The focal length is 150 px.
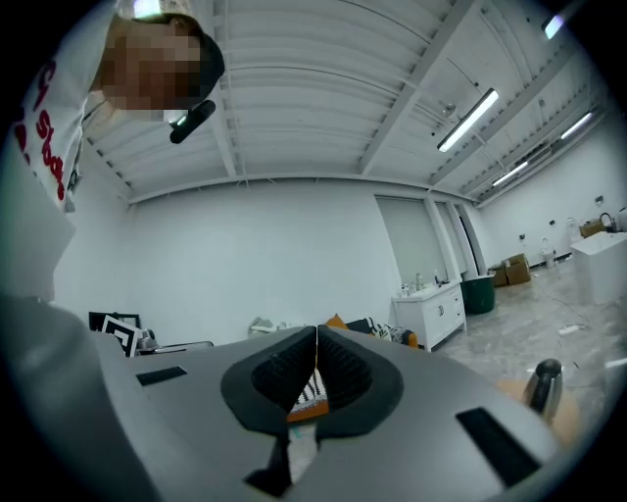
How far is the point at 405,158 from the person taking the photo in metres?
2.043

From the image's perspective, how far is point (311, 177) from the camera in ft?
7.057

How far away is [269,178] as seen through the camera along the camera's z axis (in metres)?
1.951

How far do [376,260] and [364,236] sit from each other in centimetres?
38.1

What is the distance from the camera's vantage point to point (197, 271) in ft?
4.817

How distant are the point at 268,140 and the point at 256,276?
1.670 metres

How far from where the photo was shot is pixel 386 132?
55.98 inches

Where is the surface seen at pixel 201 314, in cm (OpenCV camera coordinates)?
(-134.7, 70.4, 136.0)

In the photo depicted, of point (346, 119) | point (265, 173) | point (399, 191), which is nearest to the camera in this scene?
point (346, 119)

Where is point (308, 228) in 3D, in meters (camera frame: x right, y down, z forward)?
(-0.129, -0.322, 1.916)

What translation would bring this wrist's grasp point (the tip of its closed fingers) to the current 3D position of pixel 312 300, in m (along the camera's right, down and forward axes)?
(-0.062, 0.506, 1.583)

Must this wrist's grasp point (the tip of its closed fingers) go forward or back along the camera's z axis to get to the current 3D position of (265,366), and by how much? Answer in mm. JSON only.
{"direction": "back", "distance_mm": 45}

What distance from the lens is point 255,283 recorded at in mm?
1599

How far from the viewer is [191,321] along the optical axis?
1305 millimetres

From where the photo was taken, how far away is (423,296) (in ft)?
4.734

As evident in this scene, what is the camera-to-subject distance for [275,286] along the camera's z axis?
1.642 metres

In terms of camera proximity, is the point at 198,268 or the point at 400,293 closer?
the point at 198,268

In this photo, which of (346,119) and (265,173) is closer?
(346,119)

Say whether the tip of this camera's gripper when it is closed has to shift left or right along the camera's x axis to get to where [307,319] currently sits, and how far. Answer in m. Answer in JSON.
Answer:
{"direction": "left", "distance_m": 0.118}

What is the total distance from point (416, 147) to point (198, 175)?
3.317m

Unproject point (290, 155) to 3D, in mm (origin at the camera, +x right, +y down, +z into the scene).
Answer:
(-378, -1352, 1787)

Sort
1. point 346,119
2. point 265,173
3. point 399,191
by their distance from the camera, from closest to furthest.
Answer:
point 346,119, point 265,173, point 399,191

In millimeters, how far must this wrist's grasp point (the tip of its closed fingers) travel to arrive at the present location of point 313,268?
1696

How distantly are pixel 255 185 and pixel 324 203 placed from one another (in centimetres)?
104.8

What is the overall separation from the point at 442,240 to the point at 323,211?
8.880 feet

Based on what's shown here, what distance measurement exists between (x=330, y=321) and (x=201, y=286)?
156.9 centimetres

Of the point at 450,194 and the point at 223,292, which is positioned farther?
the point at 450,194
